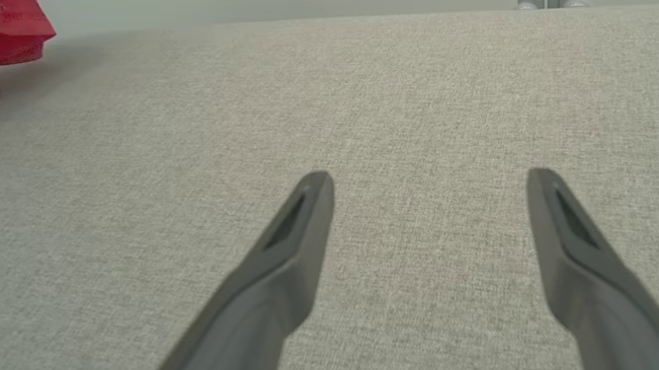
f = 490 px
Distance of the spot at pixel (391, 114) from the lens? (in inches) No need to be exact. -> Roughly 11 inches.
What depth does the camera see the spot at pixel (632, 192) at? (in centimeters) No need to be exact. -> The camera is 19 centimeters from the spot at pixel (632, 192).
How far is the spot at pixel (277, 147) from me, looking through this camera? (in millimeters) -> It's about 279 millimeters away.
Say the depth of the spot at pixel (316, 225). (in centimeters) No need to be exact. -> It's roughly 10 centimeters from the lens.
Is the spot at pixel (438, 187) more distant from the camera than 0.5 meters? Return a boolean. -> False
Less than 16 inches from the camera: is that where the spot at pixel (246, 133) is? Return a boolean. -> True
